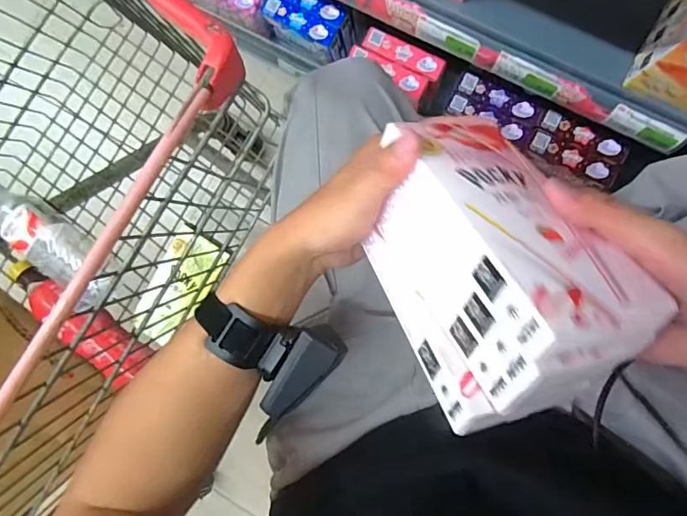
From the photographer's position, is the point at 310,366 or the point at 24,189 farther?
the point at 24,189

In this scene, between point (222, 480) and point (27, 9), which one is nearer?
point (27, 9)

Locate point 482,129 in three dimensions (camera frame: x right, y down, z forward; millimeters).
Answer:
(87, -81, 292)

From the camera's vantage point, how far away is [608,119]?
1.752 feet

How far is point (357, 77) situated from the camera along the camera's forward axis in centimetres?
44.4

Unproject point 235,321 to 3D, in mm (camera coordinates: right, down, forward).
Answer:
(-71, 41, 311)

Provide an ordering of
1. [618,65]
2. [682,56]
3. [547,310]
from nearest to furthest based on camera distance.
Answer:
1. [547,310]
2. [682,56]
3. [618,65]

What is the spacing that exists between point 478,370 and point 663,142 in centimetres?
45.0

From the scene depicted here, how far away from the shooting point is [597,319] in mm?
194

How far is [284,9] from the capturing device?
742 millimetres

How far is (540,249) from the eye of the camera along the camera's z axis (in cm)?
21.5

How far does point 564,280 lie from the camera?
0.203 metres

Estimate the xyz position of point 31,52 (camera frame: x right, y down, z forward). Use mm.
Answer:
(-380, -250, 558)

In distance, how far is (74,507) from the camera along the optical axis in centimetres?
29.2

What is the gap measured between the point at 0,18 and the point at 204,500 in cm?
91.5

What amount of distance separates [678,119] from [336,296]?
418 millimetres

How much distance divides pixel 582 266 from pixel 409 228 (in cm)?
9.3

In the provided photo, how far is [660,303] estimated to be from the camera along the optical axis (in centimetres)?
21.3

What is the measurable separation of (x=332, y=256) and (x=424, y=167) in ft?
0.321

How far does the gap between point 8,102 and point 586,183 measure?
805mm

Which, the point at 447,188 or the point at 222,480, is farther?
the point at 222,480

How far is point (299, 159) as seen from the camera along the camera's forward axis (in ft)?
1.490

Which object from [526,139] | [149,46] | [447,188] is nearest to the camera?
[447,188]
